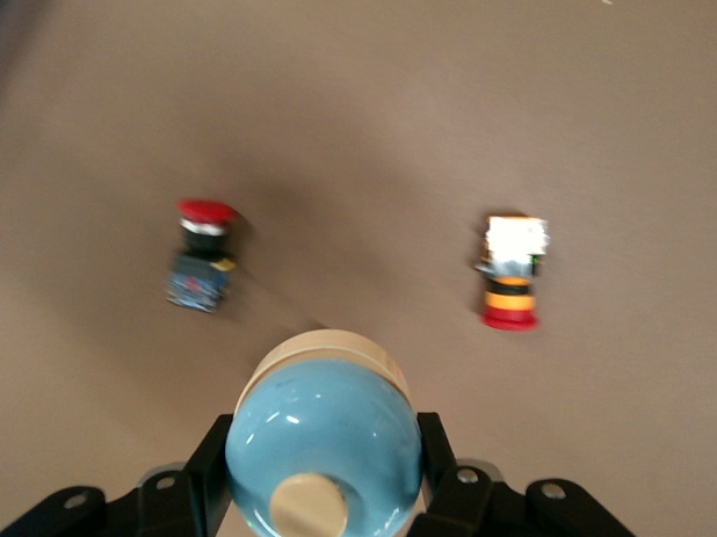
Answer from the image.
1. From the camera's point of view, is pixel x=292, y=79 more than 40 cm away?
nope
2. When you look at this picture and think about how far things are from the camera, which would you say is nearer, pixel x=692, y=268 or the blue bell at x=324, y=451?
blue bell at x=324, y=451
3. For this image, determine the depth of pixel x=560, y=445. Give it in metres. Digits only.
0.345
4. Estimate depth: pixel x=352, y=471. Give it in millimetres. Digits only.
117
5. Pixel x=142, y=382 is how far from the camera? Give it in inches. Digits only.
15.0
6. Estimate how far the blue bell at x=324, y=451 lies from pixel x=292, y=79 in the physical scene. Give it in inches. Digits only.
10.5
